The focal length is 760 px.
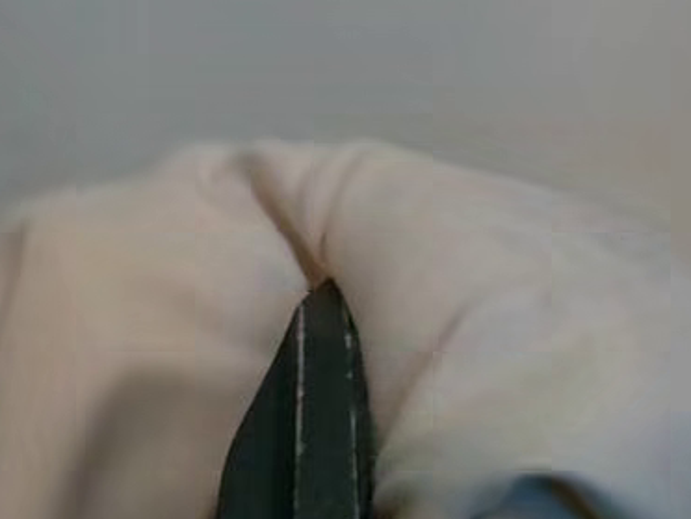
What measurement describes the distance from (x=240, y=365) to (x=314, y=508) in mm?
28

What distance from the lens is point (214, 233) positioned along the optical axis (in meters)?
0.123

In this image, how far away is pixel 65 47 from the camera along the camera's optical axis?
0.856 meters

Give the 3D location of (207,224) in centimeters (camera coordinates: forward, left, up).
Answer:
(12.6, 2.3, 0.6)

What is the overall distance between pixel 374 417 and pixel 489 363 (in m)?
0.013

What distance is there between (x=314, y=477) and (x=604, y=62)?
89.9 centimetres

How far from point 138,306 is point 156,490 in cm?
2.5

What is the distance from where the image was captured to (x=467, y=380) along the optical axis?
78 mm

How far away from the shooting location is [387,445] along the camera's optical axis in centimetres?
7.6

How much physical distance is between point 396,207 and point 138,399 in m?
0.049

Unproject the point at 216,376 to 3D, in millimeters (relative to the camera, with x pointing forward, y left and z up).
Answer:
(91, 15, -14)

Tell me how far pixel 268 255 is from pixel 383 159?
0.029m

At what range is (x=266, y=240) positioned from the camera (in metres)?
0.124

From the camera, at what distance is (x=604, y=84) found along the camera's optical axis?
88.5 centimetres

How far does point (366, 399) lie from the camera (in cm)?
8.2

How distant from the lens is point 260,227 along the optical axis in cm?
12.8

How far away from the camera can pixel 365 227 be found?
0.113m

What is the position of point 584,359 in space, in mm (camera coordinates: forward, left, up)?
(79, -24, -10)

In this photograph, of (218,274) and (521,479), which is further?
(218,274)

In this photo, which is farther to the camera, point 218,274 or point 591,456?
point 218,274
